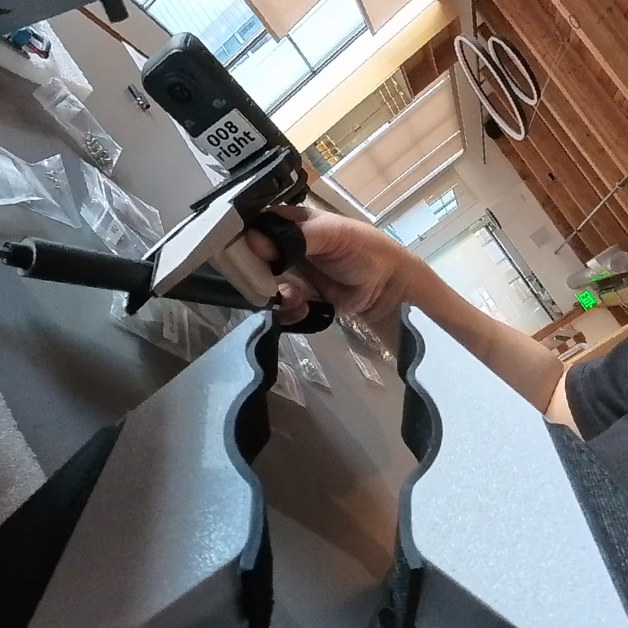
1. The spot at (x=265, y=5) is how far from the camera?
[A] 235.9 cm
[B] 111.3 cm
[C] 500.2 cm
[C]
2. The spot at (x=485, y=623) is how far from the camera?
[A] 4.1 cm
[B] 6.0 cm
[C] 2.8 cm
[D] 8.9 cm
[B]
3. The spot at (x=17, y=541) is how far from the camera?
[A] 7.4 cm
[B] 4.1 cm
[A]
